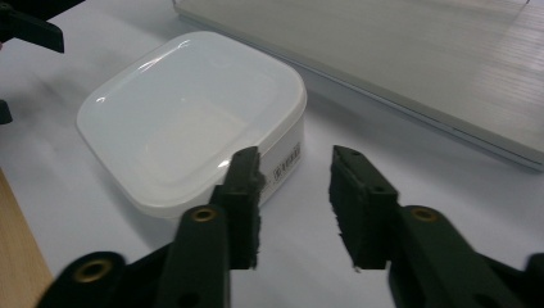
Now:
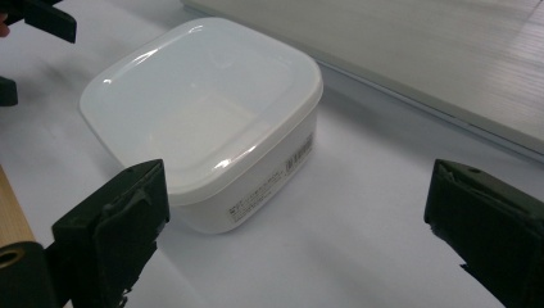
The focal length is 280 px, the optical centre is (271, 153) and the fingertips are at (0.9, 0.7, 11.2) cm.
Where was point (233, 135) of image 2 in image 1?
[224, 146]
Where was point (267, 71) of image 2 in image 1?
[254, 84]
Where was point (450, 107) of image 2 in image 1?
[435, 112]
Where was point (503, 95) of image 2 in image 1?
[486, 100]
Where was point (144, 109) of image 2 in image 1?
[137, 125]
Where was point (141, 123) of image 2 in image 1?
[135, 139]
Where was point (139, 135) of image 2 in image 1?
[133, 147]
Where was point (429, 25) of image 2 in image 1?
[416, 30]
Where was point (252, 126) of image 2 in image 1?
[243, 134]
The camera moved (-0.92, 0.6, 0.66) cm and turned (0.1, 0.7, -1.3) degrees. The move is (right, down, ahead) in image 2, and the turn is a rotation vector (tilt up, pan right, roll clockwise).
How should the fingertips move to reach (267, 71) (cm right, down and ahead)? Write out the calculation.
In image 1: (254, 84)
Lens distortion: small
Corrected for the turn = (254, 84) rotated by (-0.1, -0.7, 1.3) degrees = (252, 84)
Shift in x = 252 - 267 = -15 px
Pixels from centre = 252 - 271 = -19 px
Depth = (focal length · move right - pixels from centre · move ahead) / shift = (280 · (-0.92) - (-19) · 0.66) / (-15) = (-257.6 - (-12.54)) / (-15) = -245.06 / (-15) = 16.3 cm
Right of the camera = (x - centre x) · depth / focal length = (267 - 271) · 16.3 / 280 = -0.2 cm
Down from the camera = (y - centre y) · depth / focal length = (71 - 153) · 16.3 / 280 = -4.8 cm
From the fingertips = (right, down, depth) - fingertips = (-0.2, -4.8, 16.3) - (0.9, 0.7, 11.2) = (-1.1, -5.5, 5.1) cm
Would closing now pinch that exact spot? no
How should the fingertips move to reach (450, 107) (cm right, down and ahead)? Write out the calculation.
In image 1: (435, 112)
Lens distortion: small
Corrected for the turn = (435, 112) rotated by (-0.1, -0.7, 1.3) degrees = (431, 116)
Shift in x = 431 - 450 = -19 px
Pixels from centre = 431 - 271 = 160 px
Depth = (focal length · move right - pixels from centre · move ahead) / shift = (280 · (-0.92) - 160 · 0.66) / (-19) = (-257.6 - 105.6) / (-19) = -363.2 / (-19) = 19.1 cm
Right of the camera = (x - centre x) · depth / focal length = (450 - 271) · 19.1 / 280 = 12.2 cm
Down from the camera = (y - centre y) · depth / focal length = (107 - 153) · 19.1 / 280 = -3.1 cm
From the fingertips = (right, down, depth) - fingertips = (12.2, -3.1, 19.1) - (0.9, 0.7, 11.2) = (11.3, -3.8, 7.9) cm
Would closing now pinch that exact spot? no
